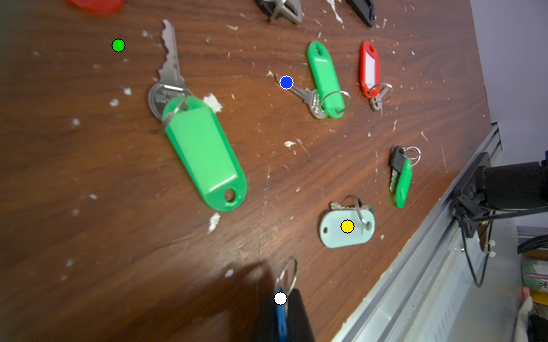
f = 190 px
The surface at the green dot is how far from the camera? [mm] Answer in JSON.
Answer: {"value_mm": 72}
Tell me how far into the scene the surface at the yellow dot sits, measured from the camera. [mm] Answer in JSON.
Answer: {"value_mm": 133}
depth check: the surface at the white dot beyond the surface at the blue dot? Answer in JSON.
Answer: {"value": false}
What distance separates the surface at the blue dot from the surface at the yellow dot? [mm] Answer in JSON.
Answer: {"value_mm": 97}
